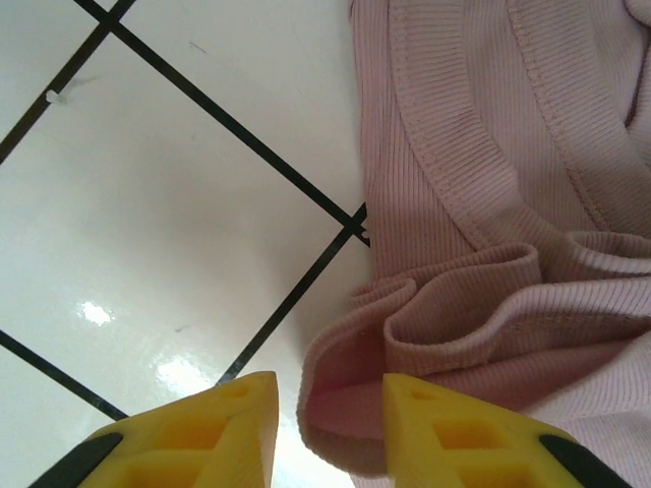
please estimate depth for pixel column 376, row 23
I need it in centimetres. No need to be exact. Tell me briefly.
I'd say 13 cm.
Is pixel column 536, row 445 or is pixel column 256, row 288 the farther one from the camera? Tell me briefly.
Pixel column 256, row 288 sits farther back.
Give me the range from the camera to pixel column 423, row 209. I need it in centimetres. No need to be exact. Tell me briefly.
Pixel column 423, row 209 sits about 13 cm away.
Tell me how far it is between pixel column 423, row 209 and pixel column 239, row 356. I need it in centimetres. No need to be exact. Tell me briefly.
Around 8 cm, point to point.
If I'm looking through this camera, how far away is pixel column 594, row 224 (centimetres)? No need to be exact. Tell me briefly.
Somewhere near 14 cm.
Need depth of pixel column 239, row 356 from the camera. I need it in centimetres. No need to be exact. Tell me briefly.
Close to 14 cm.
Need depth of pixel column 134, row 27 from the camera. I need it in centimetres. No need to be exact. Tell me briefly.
The depth is 12 cm.
